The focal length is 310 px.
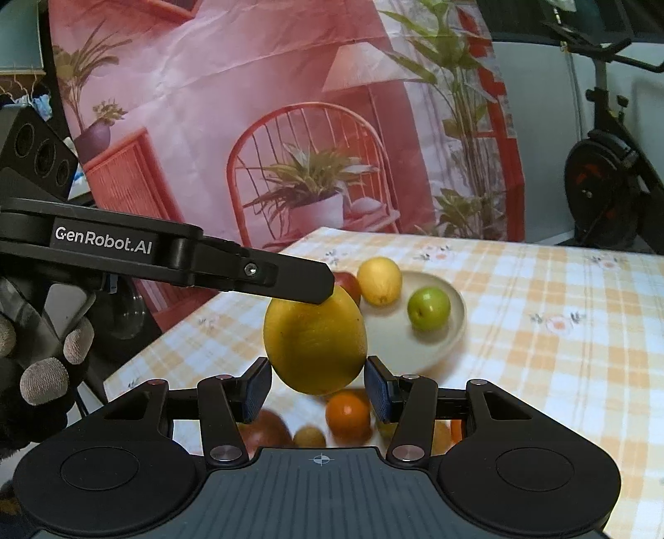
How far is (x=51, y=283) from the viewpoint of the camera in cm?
10.6

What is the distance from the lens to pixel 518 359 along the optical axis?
0.23 m

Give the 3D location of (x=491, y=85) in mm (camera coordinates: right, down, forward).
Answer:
(533, -627, 684)

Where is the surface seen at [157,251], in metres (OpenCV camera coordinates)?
(-0.048, -0.012, 0.084)

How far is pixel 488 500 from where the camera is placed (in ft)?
0.13

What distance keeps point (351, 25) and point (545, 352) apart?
81.0 cm

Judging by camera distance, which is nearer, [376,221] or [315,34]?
[315,34]

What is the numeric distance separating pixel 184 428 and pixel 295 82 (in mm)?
725

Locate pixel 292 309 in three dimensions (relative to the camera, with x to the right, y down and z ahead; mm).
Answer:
(-10, 8, 126)

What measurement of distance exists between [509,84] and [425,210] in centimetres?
89.2

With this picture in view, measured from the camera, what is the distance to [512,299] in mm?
306

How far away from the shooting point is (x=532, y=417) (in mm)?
61

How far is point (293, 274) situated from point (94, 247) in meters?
0.08

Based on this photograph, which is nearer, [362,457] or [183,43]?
[362,457]

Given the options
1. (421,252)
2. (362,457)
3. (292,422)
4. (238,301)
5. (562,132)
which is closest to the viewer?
(362,457)

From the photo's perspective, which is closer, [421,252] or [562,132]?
[421,252]

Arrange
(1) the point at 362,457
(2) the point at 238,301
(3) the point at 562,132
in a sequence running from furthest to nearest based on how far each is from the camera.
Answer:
(3) the point at 562,132
(2) the point at 238,301
(1) the point at 362,457

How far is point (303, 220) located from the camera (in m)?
0.76

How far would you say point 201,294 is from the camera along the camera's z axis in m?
0.78

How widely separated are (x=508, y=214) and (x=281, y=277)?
1024 millimetres

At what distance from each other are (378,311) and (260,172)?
495 mm

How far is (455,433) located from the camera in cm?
18.4

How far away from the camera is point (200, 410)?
75mm
